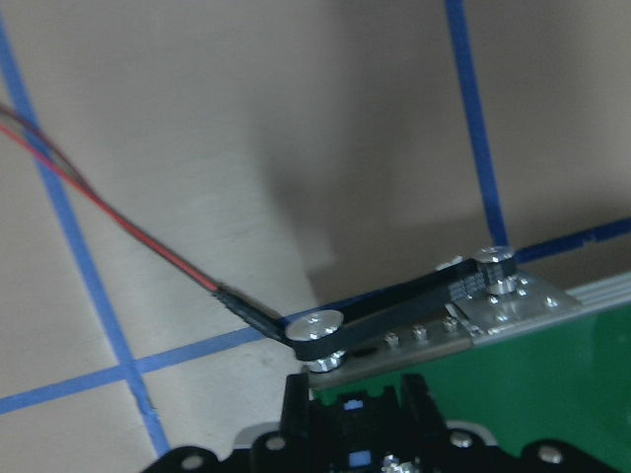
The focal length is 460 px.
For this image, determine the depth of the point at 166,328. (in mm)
That's 279mm.

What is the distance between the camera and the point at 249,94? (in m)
Looks like 0.253m.

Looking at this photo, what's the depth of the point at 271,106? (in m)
The point at 271,106 sits about 0.255m away.

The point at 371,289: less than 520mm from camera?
yes

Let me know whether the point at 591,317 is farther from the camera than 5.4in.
yes

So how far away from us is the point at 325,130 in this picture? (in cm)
It's about 26.0cm away.

